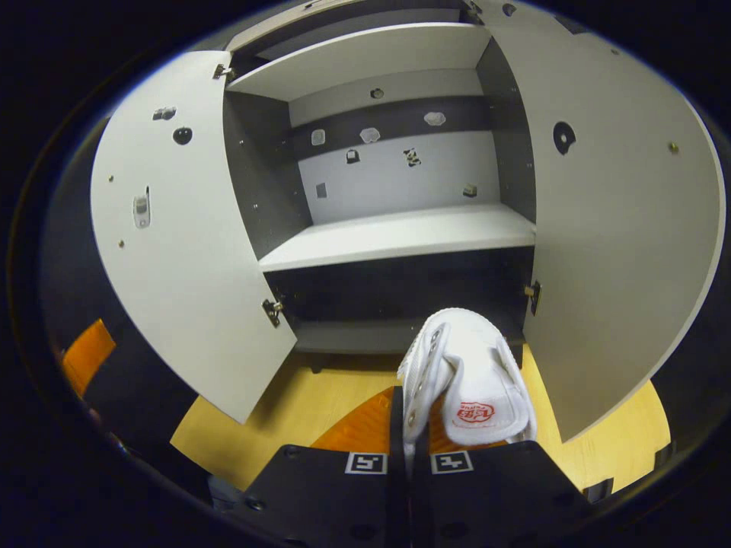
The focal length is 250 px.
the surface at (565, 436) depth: 0.161 m
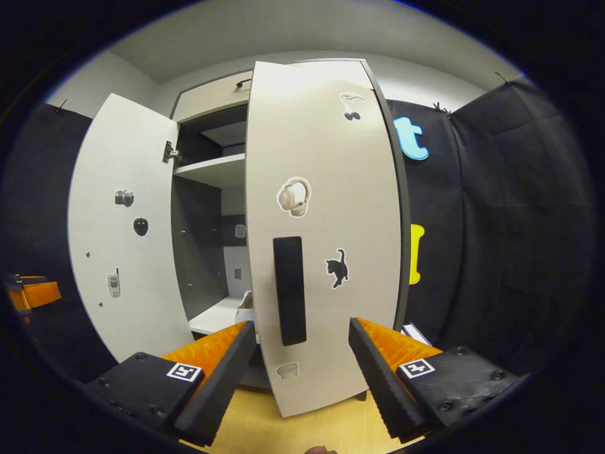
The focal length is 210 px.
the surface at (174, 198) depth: 0.426 m
